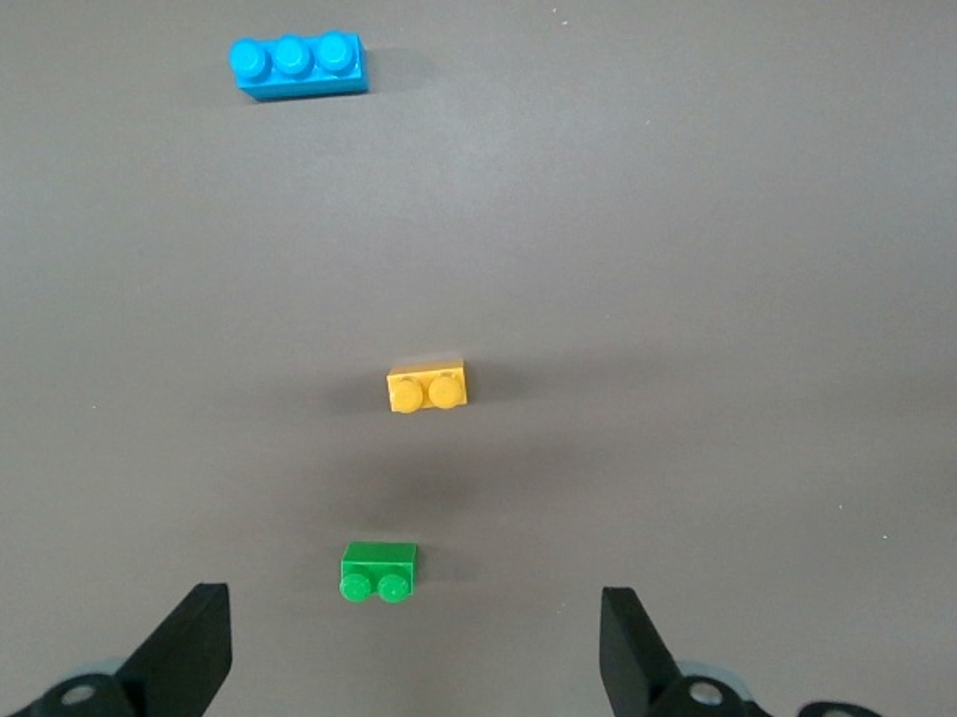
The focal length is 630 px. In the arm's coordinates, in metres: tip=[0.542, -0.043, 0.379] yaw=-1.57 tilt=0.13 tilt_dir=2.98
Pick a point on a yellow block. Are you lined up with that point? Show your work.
Yellow block: pixel (418, 387)
Spot straight below the gripper: (455, 339)
Error right in the picture ≈ -0.030 m
Error up in the picture ≈ -0.032 m
Picture right, in the arm's axes = (cos(yaw), sin(yaw)) = (cos(-1.57), sin(-1.57)) = (0.001, -1.000)
Picture up, in the arm's axes = (-sin(yaw), cos(yaw)) = (1.000, 0.001)
Move = error right × picture right + error up × picture up = -0.030 × (0.001, -1.000) + (-0.032) × (1.000, 0.001) = (-0.032, 0.030) m
Goal = tip + move = (0.542, -0.043) + (-0.032, 0.030) = (0.510, -0.013) m
Length of the move = √((-0.032)² + 0.030²) = 0.044 m
Lined up (within 0.02 m)? 0.044 ≥ 0.02, so no
